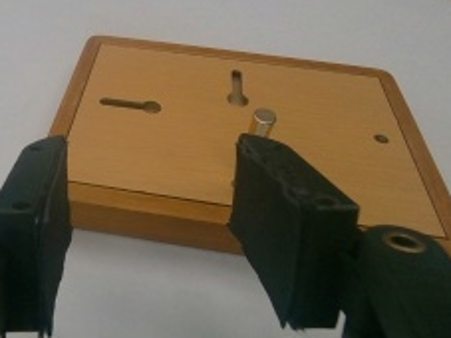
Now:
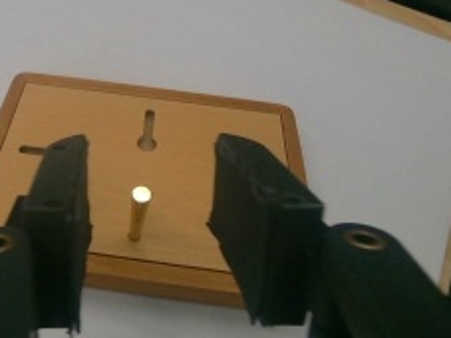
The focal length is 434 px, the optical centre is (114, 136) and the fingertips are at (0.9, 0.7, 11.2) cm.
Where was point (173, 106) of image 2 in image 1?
[261, 67]
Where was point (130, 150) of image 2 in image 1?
[219, 105]
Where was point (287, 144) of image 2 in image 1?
[392, 103]
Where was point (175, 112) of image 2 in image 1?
[264, 73]
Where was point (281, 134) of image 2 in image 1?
[383, 95]
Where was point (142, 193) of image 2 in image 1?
[263, 118]
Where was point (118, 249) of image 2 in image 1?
[217, 195]
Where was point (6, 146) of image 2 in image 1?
[86, 98]
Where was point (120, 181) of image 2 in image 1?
[211, 133]
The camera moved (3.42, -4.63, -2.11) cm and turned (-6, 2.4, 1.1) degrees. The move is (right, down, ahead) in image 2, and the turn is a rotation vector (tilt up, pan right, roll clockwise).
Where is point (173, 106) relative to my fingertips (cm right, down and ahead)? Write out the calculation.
Same point in image 1: (261, 67)
Lens distortion: small
With the camera's turn undone = (261, 67) rotated by (6, -2.4, -1.1) degrees = (242, 18)
Parallax in y = 18 - 106 = -88 px
Pixels from centre = 18 - 136 = -118 px
Depth = (focal length × move down - pixels from centre × move ahead) / parallax = (434 × (-4.63) - (-118) × (-2.11)) / (-88) = (-2009.42 - 248.98) / (-88) = -2258.4 / (-88) = 25.7 cm
Right of the camera = (x - centre x) × depth / focal length = (173 - 114) × 25.7 / 434 = 3.5 cm
Down from the camera = (y - centre y) × depth / focal length = (106 - 136) × 25.7 / 434 = -1.8 cm
From the fingertips = (right, down, depth) - fingertips = (3.5, -1.8, 25.7) - (0.9, 0.7, 11.2) = (2.6, -2.5, 14.5) cm
If I closed now, would that point be between the fingertips? no
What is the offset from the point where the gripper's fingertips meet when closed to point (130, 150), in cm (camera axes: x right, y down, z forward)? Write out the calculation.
Same point in image 1: (219, 105)
Lens distortion: small
With the camera's turn undone = (219, 105) rotated by (6, -2.4, -1.1) degrees = (200, 57)
Parallax in y = 57 - 150 = -93 px
Pixels from centre = 57 - 136 = -79 px
Depth = (focal length × move down - pixels from centre × move ahead) / parallax = (434 × (-4.63) - (-79) × (-2.11)) / (-93) = (-2009.42 - 166.69) / (-93) = -2176.11 / (-93) = 23.4 cm
Right of the camera = (x - centre x) × depth / focal length = (130 - 114) × 23.4 / 434 = 0.9 cm
Down from the camera = (y - centre y) × depth / focal length = (150 - 136) × 23.4 / 434 = 0.8 cm
From the fingertips = (right, down, depth) - fingertips = (0.9, 0.8, 23.4) - (0.9, 0.7, 11.2) = (0.0, 0.1, 12.2) cm
If I closed now, would that point be between the fingertips? no
